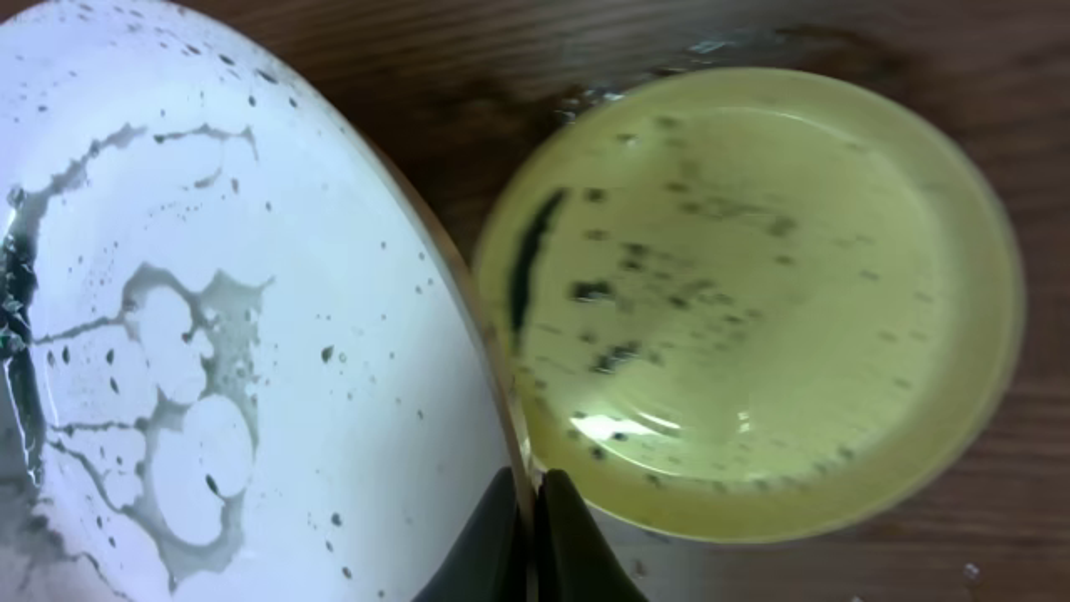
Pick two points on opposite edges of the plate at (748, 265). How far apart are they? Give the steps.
Physical span: about 17.9 cm
Edges: (686, 75), (831, 529)
Apparent span = sqrt((831 - 686)^2 + (529 - 75)^2) = 477 px
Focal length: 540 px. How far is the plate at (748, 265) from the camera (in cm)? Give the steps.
Depth = focal length * physical span / apparent span = 540 * 17.9 / 477 = 20.3 cm
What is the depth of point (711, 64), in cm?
18.1
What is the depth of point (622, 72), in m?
0.187
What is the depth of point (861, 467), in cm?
20.5
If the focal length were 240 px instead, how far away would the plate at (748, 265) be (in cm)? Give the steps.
Depth = focal length * physical span / apparent span = 240 * 17.9 / 477 = 9.0 cm
